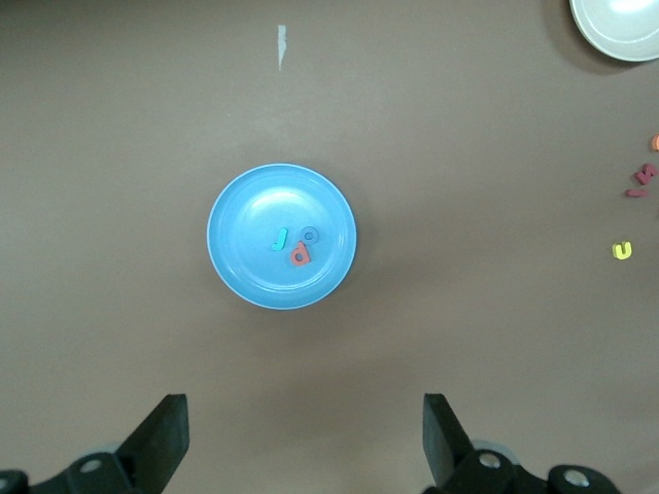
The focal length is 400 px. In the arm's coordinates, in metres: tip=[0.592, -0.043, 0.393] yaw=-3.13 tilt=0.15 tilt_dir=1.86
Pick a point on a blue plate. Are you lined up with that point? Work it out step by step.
Blue plate: pixel (282, 231)
Spot straight below the gripper: (312, 230)
Error right in the picture ≈ -0.041 m
Error up in the picture ≈ 0.000 m
Picture right, in the arm's axes = (cos(yaw), sin(yaw)) = (cos(-3.13), sin(-3.13)) = (-1.000, -0.012)
Picture up, in the arm's axes = (-sin(yaw), cos(yaw)) = (0.012, -1.000)
Move = error right × picture right + error up × picture up = -0.041 × (-1.000, -0.012) + 0.000 × (0.012, -1.000) = (0.041, 0.000) m
New position = tip + move = (0.592, -0.043) + (0.041, 0.000) = (0.633, -0.043) m
Length of the move = √(0.041² + 0.000²) = 0.041 m
Lined up (within 0.02 m)? 0.041 ≥ 0.02, so no
